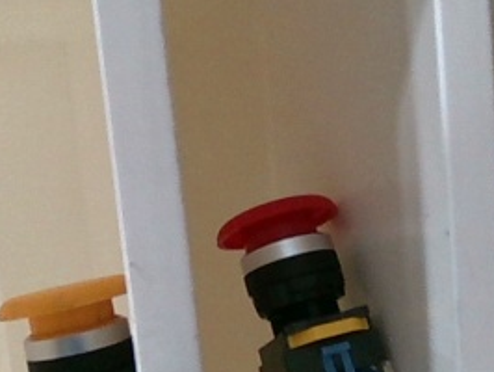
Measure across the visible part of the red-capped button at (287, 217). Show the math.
True span ≈ 3.7 cm
Edge pixels: (218, 239), (335, 203)
Span in pixels = √((335 − 218)² + (239 − 203)²) = 122 px
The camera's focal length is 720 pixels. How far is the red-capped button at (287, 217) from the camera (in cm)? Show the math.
Distance = focal length × true span / span in pixels = 720 × 3.7 / 122 = 21.8 cm
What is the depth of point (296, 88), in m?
0.241
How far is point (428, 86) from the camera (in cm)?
14.9
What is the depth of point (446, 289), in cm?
15.3
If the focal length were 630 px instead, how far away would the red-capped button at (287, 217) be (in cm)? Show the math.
Distance = focal length × true span / span in pixels = 630 × 3.7 / 122 = 19.1 cm
